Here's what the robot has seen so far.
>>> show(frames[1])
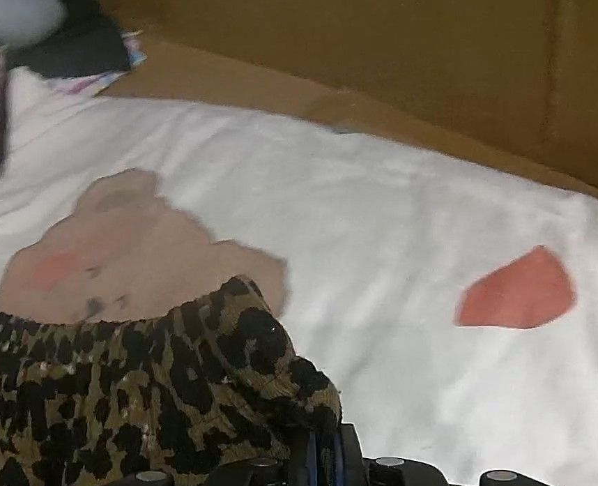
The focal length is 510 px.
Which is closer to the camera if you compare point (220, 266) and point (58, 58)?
Closer: point (220, 266)
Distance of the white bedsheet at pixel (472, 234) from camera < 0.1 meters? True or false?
False.
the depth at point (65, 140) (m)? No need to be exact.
Roughly 0.47 meters.
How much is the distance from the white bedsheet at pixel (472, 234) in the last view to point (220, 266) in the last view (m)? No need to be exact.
Just about 0.16 meters.
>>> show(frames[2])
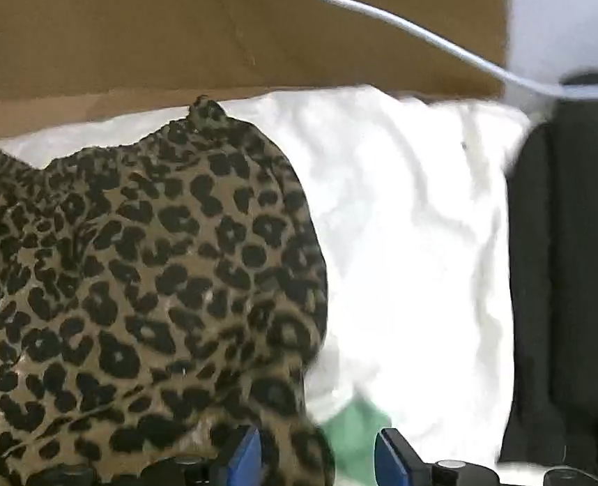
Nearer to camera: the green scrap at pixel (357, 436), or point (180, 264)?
The green scrap at pixel (357, 436).
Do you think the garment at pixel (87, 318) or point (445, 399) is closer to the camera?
The closer one is point (445, 399).
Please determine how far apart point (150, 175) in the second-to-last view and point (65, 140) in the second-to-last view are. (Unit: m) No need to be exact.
I get 0.14 meters.
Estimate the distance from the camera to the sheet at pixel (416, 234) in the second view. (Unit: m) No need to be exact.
Maybe 0.29 meters.
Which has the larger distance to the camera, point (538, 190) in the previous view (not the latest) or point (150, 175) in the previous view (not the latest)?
Point (150, 175) in the previous view (not the latest) is further.
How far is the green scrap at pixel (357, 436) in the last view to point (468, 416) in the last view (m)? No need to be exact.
roughly 0.05 meters
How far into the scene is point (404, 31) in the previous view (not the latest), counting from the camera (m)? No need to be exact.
I'd estimate 0.39 meters.
